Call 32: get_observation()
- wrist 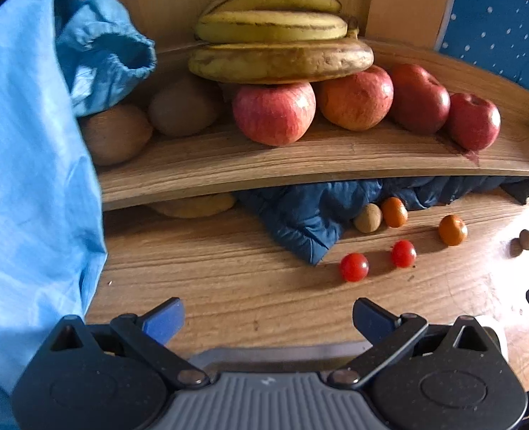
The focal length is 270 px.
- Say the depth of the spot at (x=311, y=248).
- 22.2 cm
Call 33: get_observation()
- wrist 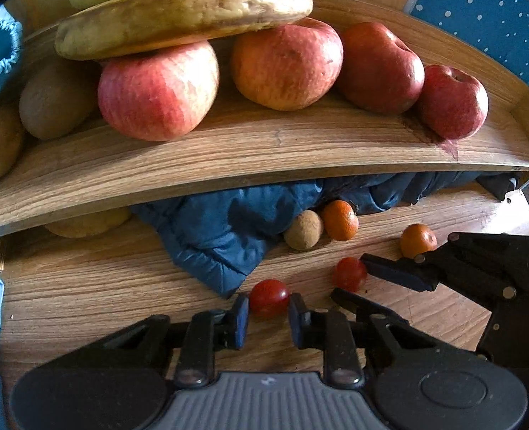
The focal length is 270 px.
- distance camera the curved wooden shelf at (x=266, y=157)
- 14.1 cm
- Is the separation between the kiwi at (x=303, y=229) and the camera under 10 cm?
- no
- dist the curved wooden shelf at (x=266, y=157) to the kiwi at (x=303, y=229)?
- 5.8 cm
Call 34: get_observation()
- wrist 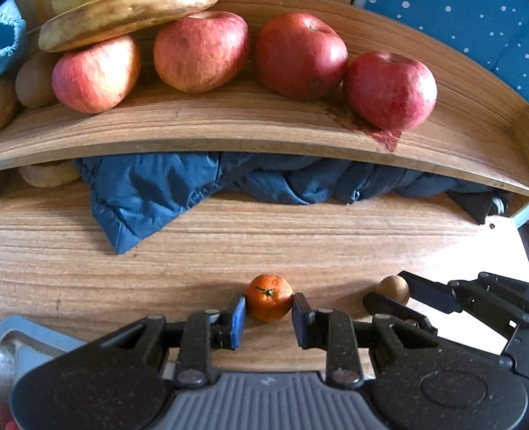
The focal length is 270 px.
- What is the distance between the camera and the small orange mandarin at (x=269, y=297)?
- 14.0 cm
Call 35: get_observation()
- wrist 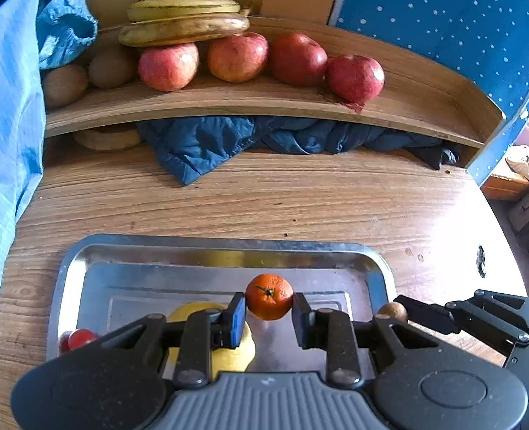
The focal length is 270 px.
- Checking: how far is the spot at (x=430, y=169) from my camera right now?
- 39.2 cm
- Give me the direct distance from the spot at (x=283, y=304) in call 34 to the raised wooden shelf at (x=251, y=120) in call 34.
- 10.5 cm
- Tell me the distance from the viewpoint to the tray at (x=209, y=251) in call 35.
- 23.0 cm
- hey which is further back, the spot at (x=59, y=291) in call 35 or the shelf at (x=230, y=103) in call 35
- the shelf at (x=230, y=103) in call 35
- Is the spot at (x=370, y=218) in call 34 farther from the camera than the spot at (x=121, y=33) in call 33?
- yes
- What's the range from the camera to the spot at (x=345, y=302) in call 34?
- 16.9 cm
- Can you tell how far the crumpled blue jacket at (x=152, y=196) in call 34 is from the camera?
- 15.5 cm
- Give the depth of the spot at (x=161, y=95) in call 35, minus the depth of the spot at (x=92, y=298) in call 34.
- 9.5 cm
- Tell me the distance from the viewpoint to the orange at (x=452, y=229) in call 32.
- 21.7 cm
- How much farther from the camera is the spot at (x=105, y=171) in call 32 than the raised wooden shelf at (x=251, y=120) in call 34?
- 5.8 cm
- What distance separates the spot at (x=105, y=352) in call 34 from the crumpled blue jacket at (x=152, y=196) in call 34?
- 11.2 cm
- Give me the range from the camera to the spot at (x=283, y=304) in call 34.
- 14.1 cm
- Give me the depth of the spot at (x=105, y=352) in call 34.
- 5.9 cm
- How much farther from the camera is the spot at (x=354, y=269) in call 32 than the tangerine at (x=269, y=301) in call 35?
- 6.6 cm
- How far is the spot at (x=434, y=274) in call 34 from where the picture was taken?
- 19.0 cm
